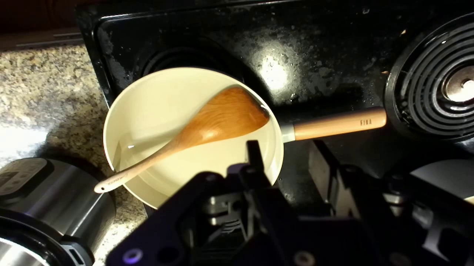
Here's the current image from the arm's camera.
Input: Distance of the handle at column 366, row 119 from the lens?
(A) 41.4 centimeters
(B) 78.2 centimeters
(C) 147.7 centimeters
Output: A
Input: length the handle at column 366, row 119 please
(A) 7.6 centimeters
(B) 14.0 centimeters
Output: B
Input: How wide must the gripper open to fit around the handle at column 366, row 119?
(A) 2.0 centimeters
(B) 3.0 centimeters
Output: B
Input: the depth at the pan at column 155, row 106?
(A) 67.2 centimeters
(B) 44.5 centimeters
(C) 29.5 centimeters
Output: B
